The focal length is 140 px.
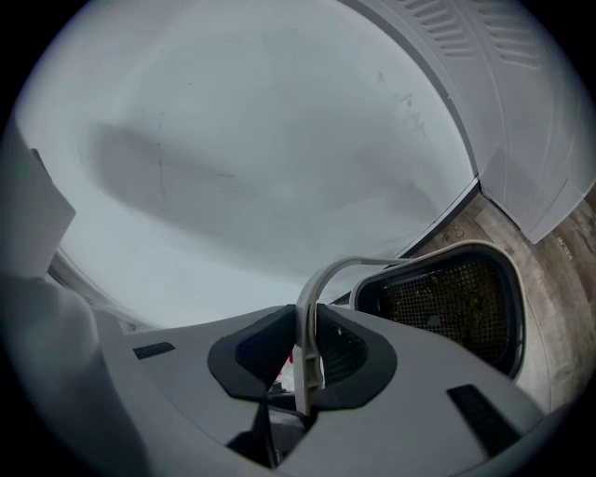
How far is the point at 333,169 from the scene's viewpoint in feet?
0.713

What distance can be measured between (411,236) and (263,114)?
48.7cm

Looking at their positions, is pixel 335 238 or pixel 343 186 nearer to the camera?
pixel 343 186

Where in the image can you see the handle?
(320,285)

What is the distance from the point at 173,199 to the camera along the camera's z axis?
0.672 ft

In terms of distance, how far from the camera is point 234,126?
0.151 m

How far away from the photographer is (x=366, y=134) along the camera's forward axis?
0.176 metres

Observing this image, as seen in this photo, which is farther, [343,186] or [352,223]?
[352,223]

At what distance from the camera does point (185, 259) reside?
0.325m

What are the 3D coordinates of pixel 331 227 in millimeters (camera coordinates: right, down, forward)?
(70, -22, 318)

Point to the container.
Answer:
(448, 303)

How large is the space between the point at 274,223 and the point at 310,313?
0.703ft

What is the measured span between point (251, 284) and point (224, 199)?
0.327m

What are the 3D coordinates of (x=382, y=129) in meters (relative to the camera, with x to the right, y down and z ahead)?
(0.125, -0.167, 0.170)

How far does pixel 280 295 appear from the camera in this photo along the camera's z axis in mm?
553

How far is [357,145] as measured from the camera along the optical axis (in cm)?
18.9

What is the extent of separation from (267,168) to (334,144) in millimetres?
109

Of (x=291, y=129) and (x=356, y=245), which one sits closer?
(x=291, y=129)

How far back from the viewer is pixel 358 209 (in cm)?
28.7
